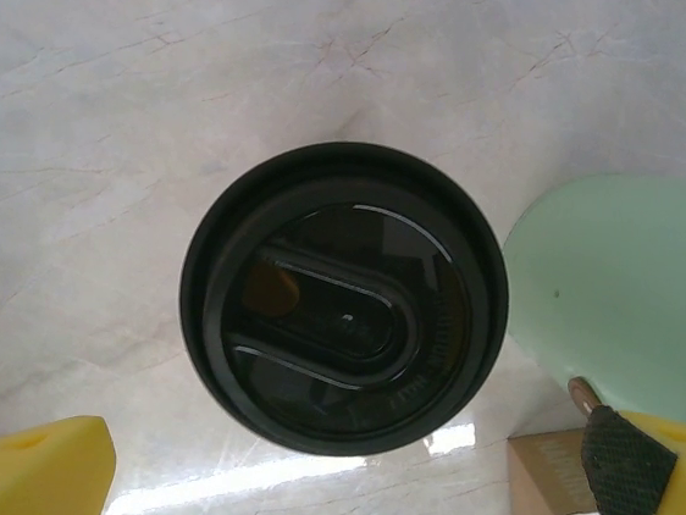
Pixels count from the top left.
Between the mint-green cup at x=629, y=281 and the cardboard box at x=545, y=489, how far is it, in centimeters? ~12.9 cm
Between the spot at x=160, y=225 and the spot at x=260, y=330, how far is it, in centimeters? ~13.7 cm
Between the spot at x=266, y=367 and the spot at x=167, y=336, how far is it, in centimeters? ~14.3 cm
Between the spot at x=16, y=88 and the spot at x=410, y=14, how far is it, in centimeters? ~18.4 cm
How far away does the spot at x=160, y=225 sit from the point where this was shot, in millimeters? The camera is 233 mm from the spot at x=160, y=225.
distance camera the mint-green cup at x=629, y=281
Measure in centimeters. Around 14.8 cm.
